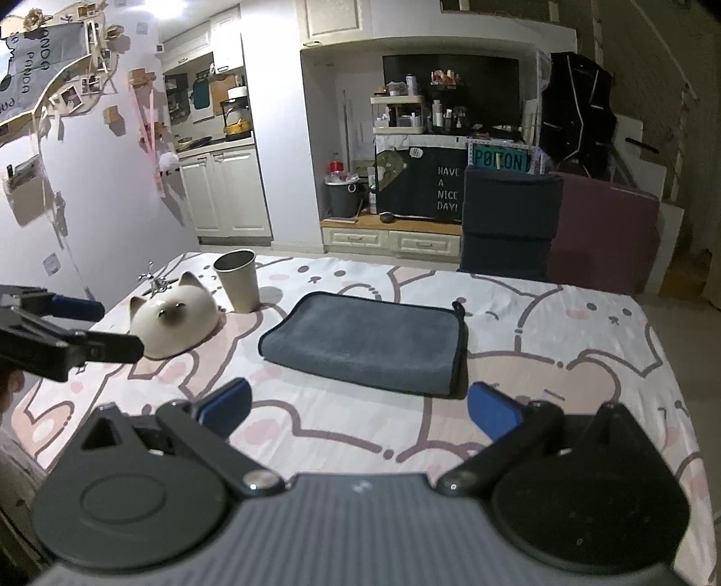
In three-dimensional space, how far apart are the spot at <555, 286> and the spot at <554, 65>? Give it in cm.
156.1
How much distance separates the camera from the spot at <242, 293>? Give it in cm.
59.3
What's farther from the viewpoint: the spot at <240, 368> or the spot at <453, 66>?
spot at <453, 66>
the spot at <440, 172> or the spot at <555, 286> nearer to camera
spot at <555, 286>
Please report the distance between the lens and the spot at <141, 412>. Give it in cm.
42.0
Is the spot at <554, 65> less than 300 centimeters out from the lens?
yes
